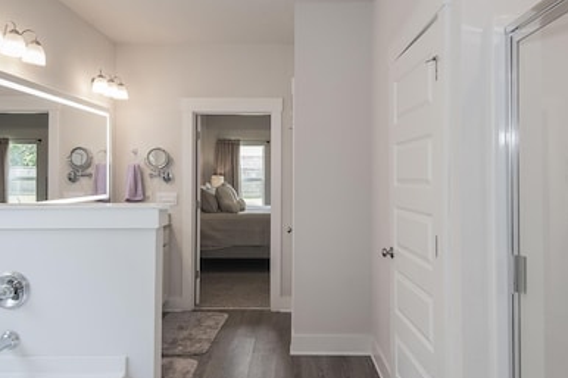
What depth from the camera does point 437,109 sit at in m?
1.71

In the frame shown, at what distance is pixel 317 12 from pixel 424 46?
1.54 metres

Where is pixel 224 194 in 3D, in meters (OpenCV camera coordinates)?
(-0.97, 0.09, 6.87)

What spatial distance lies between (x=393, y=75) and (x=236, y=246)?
4.09 metres

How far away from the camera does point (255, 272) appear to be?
5877 mm

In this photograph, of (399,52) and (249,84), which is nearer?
(399,52)

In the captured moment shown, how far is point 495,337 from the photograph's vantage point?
58.0 inches

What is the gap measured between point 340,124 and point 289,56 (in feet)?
4.43

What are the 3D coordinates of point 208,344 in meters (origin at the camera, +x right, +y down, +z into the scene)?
(-0.59, 1.22, 3.31)

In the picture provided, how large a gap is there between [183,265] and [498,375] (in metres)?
3.23

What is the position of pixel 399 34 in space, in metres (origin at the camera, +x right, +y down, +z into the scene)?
(0.63, -0.85, 2.28)

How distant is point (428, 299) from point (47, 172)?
9.12ft

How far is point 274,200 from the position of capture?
4122mm

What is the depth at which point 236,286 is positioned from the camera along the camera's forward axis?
16.9ft

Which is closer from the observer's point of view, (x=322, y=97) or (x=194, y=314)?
(x=322, y=97)

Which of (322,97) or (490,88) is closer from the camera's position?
(490,88)

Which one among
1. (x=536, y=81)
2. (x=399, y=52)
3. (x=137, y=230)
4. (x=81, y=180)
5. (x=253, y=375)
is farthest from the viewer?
(x=81, y=180)

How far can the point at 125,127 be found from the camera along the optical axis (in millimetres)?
4254

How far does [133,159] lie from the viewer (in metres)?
4.24

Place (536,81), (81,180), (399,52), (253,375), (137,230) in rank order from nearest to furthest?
(536,81), (137,230), (399,52), (253,375), (81,180)

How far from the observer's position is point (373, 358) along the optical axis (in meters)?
3.05

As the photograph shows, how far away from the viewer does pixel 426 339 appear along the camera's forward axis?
1.87m

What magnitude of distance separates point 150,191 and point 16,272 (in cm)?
236
